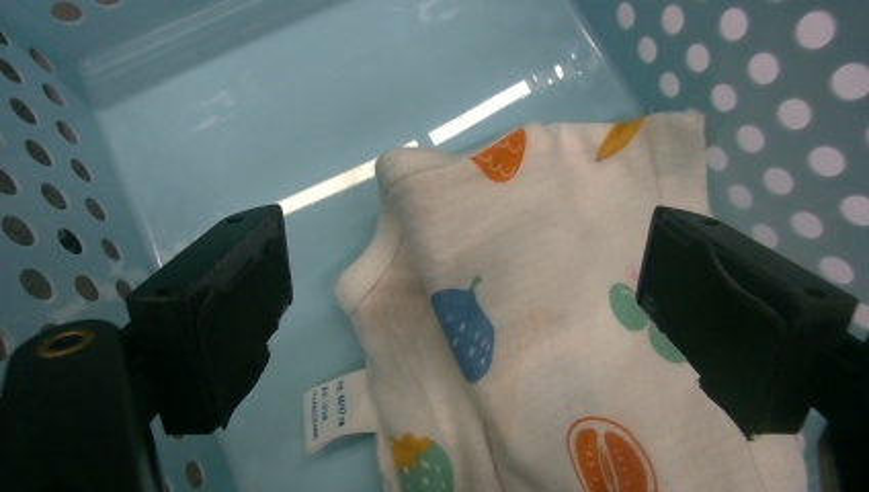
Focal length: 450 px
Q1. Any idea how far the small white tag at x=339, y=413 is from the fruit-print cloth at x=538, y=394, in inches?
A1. Approx. 2.5in.

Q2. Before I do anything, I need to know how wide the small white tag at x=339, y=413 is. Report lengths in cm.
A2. Approx. 2.2cm.

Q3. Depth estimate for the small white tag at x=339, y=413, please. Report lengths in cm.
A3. Approx. 14.2cm.

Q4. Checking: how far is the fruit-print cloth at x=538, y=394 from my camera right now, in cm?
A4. Approx. 13.7cm.

